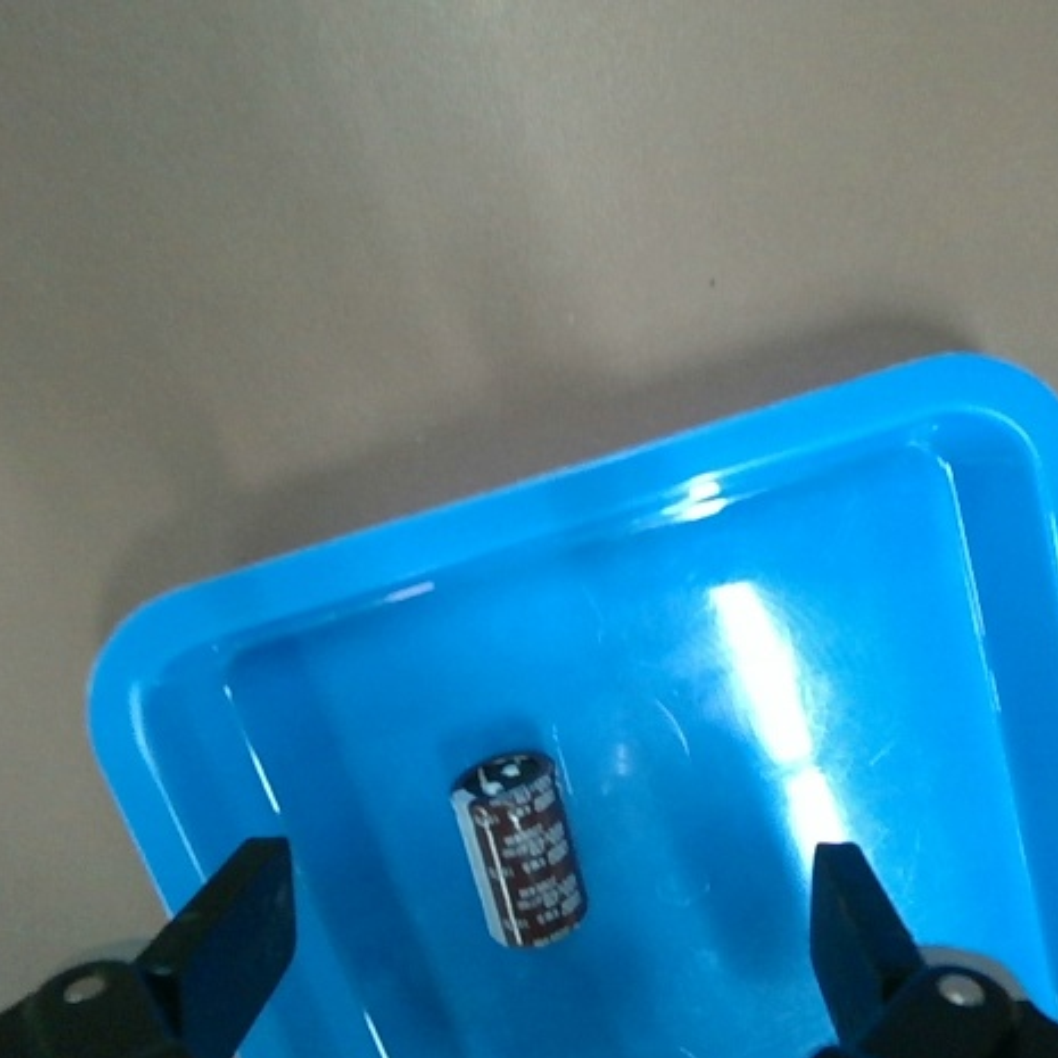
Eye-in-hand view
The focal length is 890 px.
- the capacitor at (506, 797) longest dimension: 52 mm.
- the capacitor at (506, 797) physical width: 28 mm.
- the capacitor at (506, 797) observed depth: 235 mm.
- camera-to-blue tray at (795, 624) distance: 259 mm.
